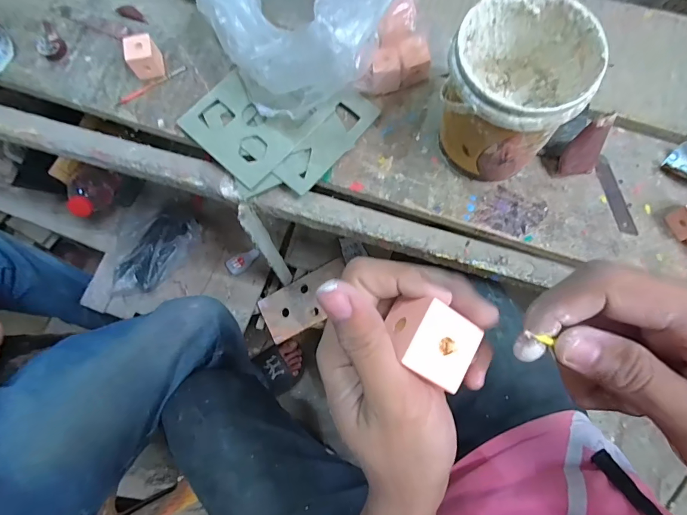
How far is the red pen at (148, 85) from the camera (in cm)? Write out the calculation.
Edge pixels: (118, 104), (186, 66)
Actual size across the view ≈ 9.1 cm
Size in pixels = √((186 − 118)² + (104 − 66)²) = 78 px
Focal length ≈ 380 px
Depth = focal length × actual size ÷ size in pixels = 380 × 9.1 ÷ 78 = 44.3 cm
